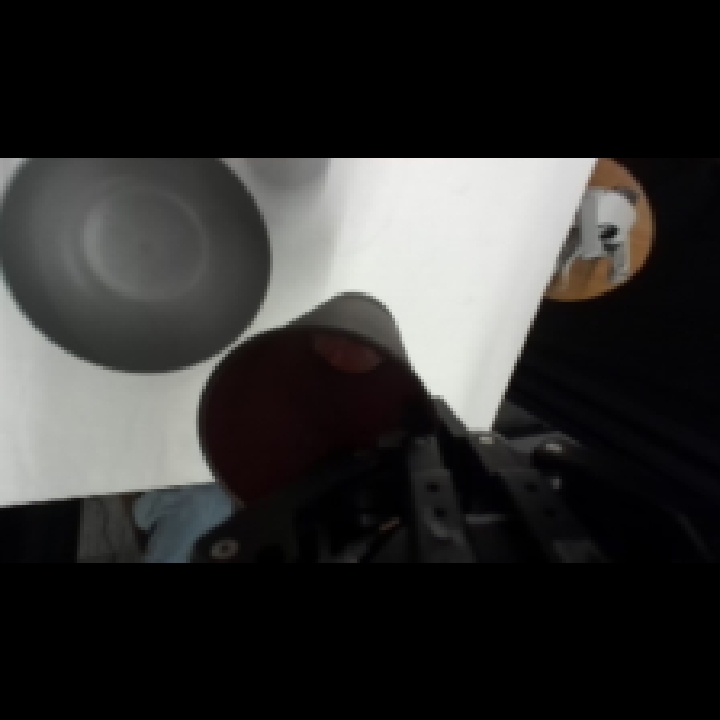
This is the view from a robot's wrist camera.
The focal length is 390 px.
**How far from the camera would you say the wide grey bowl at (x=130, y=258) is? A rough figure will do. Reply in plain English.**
319 millimetres.

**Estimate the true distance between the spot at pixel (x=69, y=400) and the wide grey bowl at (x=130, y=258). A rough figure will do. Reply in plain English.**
Looks like 138 millimetres.

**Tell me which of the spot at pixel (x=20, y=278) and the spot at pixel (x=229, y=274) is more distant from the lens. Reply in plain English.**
The spot at pixel (x=229, y=274) is deeper.

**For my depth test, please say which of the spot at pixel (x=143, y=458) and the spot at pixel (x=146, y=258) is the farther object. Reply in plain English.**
The spot at pixel (x=143, y=458) lies farther out.

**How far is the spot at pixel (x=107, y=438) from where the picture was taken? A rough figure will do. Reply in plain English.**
Maybe 370 millimetres.

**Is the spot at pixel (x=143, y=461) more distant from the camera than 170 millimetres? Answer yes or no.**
yes

